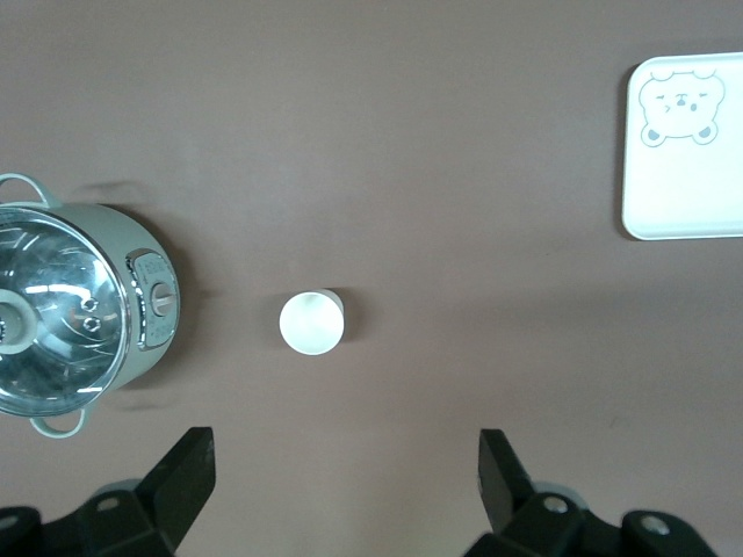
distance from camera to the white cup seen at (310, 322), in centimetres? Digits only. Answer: 53.4
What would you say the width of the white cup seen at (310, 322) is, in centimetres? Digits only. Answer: 7.7
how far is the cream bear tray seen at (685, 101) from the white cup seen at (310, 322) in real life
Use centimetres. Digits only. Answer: 53.7
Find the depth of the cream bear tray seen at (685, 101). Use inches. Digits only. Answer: 21.8
